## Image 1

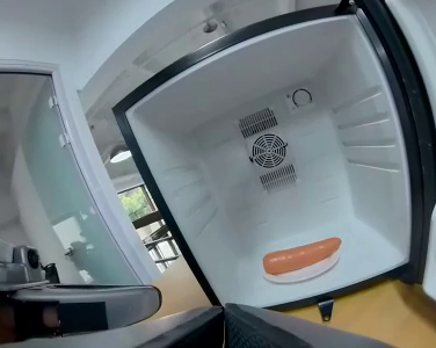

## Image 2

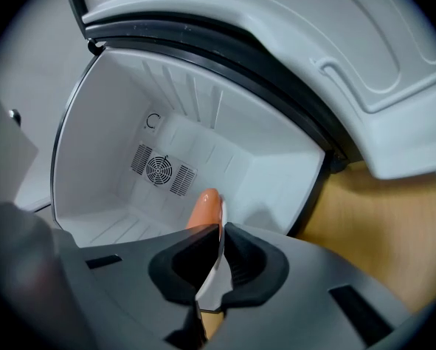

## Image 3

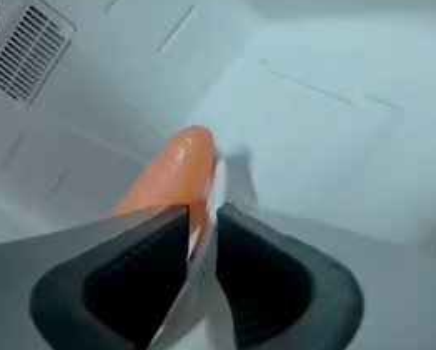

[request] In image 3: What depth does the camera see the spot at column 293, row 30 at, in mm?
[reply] 167 millimeters
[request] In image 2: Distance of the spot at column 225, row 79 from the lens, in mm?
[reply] 106 millimeters
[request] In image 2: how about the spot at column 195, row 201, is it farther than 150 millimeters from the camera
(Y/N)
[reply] Y
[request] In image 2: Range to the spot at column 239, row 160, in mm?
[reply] 349 millimeters
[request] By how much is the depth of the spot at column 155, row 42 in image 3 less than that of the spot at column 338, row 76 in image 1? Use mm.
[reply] 99 millimeters
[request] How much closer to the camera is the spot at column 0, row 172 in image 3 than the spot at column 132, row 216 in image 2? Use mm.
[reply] 68 millimeters
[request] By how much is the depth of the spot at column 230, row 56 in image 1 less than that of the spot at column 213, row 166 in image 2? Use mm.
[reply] 94 millimeters
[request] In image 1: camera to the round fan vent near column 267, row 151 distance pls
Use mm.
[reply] 456 millimeters
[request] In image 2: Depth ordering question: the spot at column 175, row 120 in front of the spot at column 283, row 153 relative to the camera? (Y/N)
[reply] N
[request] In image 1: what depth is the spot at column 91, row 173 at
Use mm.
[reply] 1151 millimeters
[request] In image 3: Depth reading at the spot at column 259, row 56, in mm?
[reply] 200 millimeters
